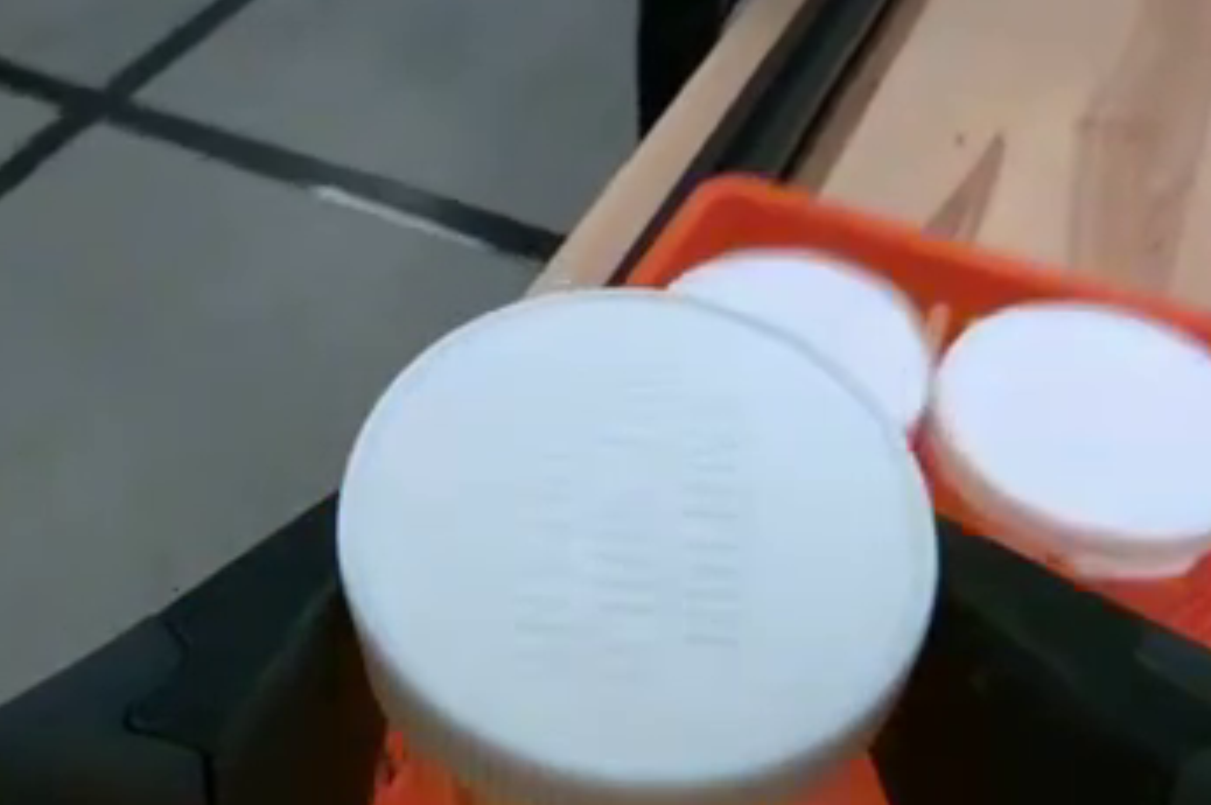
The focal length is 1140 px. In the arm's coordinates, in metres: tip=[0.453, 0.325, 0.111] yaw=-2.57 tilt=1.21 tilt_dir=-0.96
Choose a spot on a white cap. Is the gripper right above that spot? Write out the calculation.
White cap: at (635, 519)
Where the gripper would land: (627, 537)
Offset right in the image ≈ 0.000 m
Offset up in the image ≈ -0.020 m
Image right, in the arm's axes = (cos(yaw), sin(yaw)) = (cos(-2.57), sin(-2.57)) = (-0.841, -0.541)
Image up, in the arm's axes = (-sin(yaw), cos(yaw)) = (0.541, -0.841)
Move = offset right × image right + offset up × image up = 0.000 × (-0.841, -0.541) + (-0.020) × (0.541, -0.841) = (-0.011, 0.017) m
Target = tip + move = (0.453, 0.325) + (-0.011, 0.017) = (0.442, 0.342) m
Length of the move = √((-0.011)² + 0.017²) = 0.02025 m
Lined up (within 0.02 m)? 0.02025 ≥ 0.02, so no
